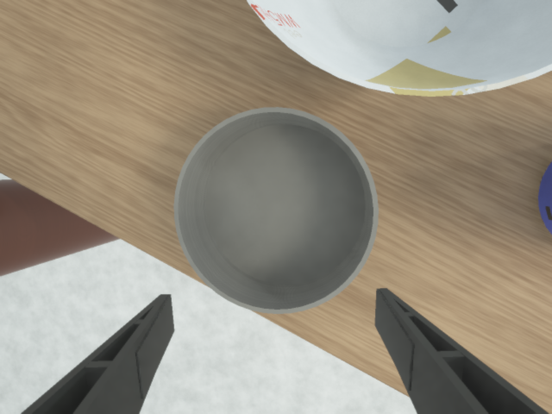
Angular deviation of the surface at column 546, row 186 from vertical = 0°
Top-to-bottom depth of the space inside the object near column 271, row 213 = 4.1 cm
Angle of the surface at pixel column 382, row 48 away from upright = 36°
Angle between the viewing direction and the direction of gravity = 12°
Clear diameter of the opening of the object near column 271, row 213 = 11.3 cm
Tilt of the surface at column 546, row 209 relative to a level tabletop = 90°
